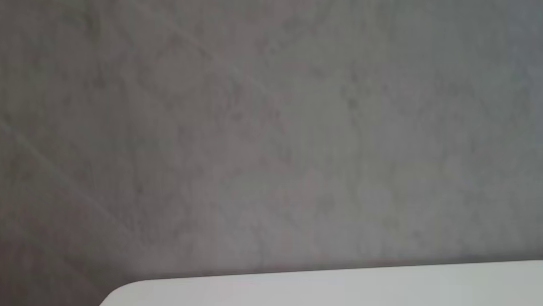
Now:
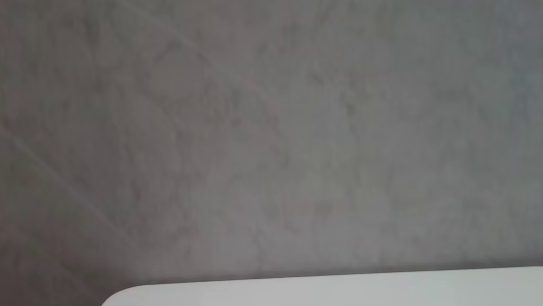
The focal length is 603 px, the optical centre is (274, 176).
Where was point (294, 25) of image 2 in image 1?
[295, 20]
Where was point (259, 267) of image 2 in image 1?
[261, 262]
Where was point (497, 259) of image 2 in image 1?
[498, 253]
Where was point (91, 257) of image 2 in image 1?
[94, 253]
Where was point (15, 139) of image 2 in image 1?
[17, 135]
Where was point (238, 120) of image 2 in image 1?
[240, 116]
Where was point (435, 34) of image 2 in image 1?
[436, 29]
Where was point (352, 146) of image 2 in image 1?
[354, 141]
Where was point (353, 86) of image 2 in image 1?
[355, 82]
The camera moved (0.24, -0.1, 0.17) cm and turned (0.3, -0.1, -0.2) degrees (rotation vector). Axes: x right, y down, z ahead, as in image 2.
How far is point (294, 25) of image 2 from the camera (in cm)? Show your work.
Same point in image 1: (295, 20)
Lens distortion: small
With the camera's turn undone = (295, 20) rotated by (-0.3, 0.1, 0.2) degrees = (297, 23)
Parallax in x = 297 - 294 = 3 px, too small to triangulate
Estimated depth ≈ 48.8 cm
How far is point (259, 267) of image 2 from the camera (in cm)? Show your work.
Same point in image 1: (261, 262)
Lens distortion: small
With the camera's turn undone = (261, 262) rotated by (-0.3, 0.1, 0.2) degrees = (262, 265)
Parallax in x = 262 - 259 = 3 px, too small to triangulate
Estimated depth ≈ 54.0 cm
